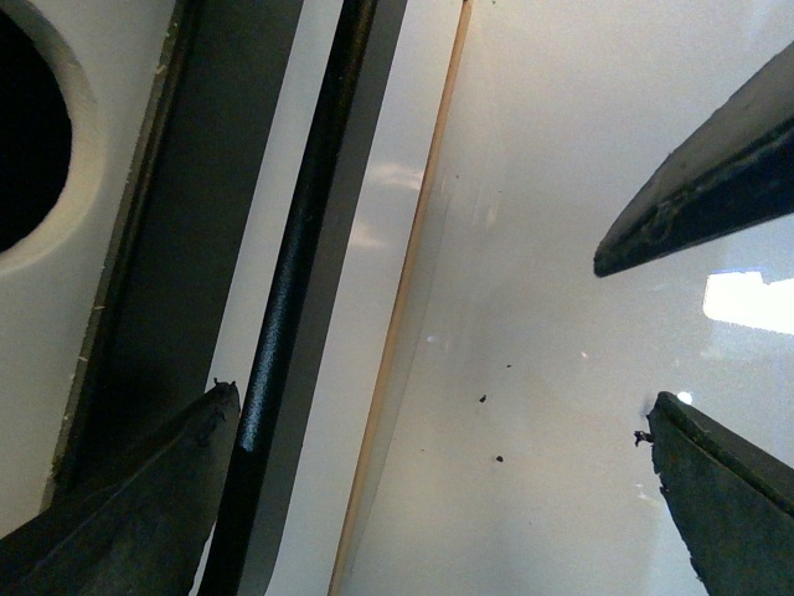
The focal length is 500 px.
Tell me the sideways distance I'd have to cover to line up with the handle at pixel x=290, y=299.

Close to 26mm to the left.

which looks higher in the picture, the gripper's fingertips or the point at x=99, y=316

The point at x=99, y=316 is higher in the picture.

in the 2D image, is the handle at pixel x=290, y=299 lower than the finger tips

No.

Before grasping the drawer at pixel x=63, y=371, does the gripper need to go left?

Yes

